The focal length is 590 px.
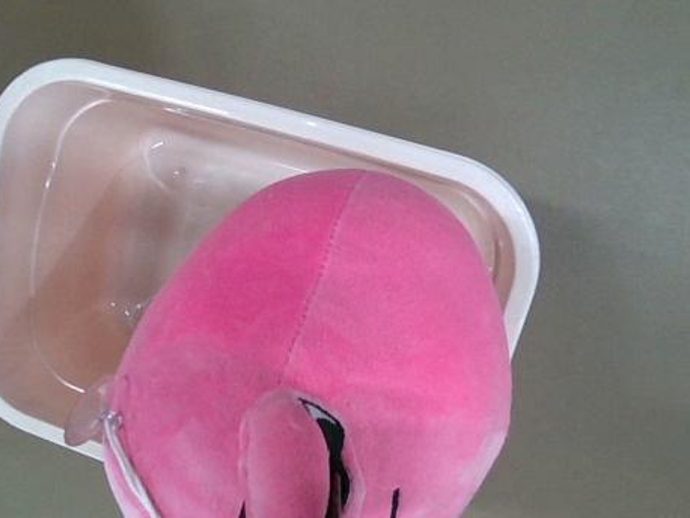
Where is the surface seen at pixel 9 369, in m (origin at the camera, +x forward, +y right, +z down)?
(0.380, -0.224, 0.074)

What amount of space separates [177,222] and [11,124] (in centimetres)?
16.0

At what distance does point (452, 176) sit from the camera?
12.12 inches

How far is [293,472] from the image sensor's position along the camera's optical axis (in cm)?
13.1

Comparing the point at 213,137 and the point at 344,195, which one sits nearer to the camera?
the point at 344,195

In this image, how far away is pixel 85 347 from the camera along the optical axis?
0.451m

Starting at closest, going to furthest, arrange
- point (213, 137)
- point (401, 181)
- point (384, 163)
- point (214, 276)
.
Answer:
1. point (214, 276)
2. point (401, 181)
3. point (384, 163)
4. point (213, 137)

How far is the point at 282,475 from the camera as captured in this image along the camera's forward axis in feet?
0.426

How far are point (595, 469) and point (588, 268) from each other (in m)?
0.161

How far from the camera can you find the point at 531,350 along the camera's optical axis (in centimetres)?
45.1

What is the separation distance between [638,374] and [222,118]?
1.158 feet

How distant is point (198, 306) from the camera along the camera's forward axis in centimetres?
19.2

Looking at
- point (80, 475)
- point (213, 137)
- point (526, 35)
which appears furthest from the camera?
point (80, 475)

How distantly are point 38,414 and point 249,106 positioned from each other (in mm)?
241

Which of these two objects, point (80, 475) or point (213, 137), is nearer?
point (213, 137)

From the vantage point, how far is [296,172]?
46.1 cm

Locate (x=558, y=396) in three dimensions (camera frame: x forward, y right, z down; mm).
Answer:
(452, 166, 108)

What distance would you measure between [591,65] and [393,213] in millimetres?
282

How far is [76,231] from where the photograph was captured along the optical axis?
431 mm

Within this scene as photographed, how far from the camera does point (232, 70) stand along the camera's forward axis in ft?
1.513

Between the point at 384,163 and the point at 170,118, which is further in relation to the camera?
the point at 170,118

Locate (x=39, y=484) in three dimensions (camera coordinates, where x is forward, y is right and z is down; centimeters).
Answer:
(54.1, -29.4, 21.7)

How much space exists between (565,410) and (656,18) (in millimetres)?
289
